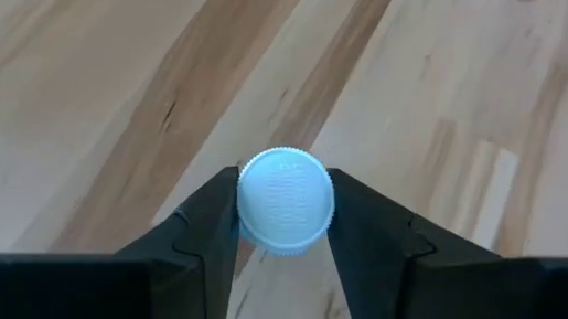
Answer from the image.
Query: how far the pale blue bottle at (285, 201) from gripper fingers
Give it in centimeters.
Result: 1.7
